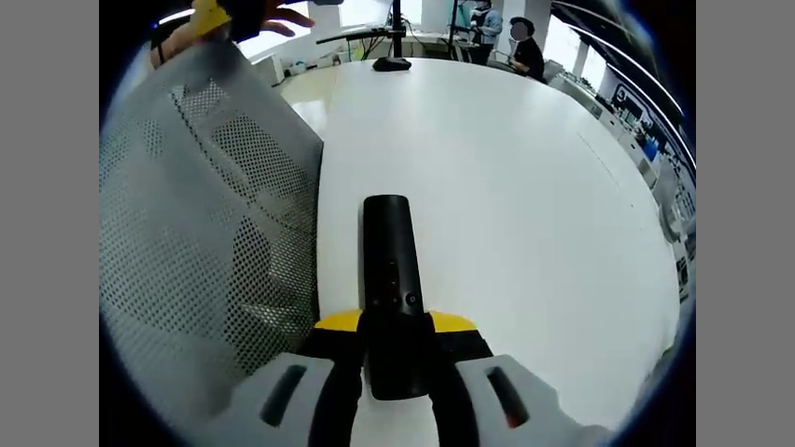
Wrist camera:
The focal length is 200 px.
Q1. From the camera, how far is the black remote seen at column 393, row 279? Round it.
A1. Measured from the camera, the black remote seen at column 393, row 279 is 12 centimetres away.

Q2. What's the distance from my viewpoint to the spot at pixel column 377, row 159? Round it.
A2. The spot at pixel column 377, row 159 sits 21 centimetres from the camera.

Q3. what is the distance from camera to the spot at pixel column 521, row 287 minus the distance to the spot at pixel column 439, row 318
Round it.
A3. The spot at pixel column 521, row 287 sits deeper in the scene than the spot at pixel column 439, row 318, by 3 centimetres.

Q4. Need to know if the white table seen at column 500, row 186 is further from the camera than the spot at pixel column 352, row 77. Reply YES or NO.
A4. NO.

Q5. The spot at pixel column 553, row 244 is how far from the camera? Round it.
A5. The spot at pixel column 553, row 244 appears at a camera distance of 15 centimetres.

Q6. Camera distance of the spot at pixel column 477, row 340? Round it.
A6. The spot at pixel column 477, row 340 has a depth from the camera of 7 centimetres.

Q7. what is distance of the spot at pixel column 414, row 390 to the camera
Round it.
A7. The distance from the camera to the spot at pixel column 414, row 390 is 9 centimetres.

